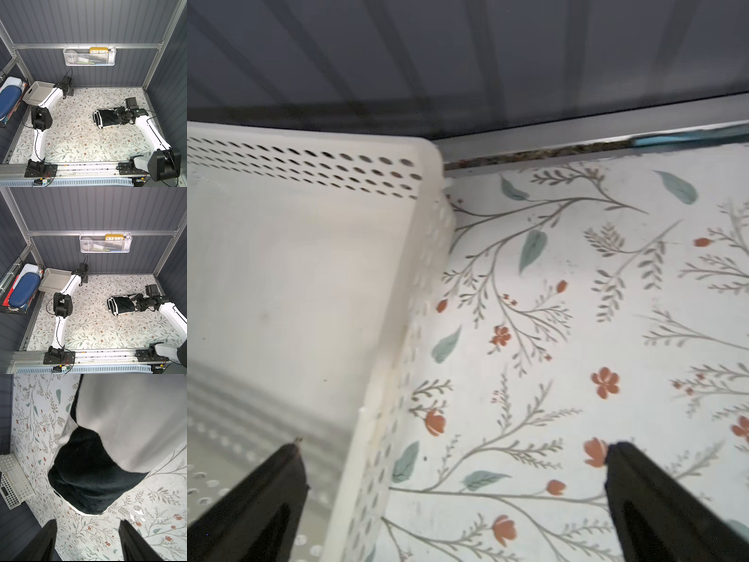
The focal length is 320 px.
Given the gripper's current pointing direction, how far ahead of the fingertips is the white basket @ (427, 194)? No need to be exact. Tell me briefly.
Roughly 11 cm ahead of the tips.

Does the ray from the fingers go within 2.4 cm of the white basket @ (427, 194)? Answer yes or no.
no

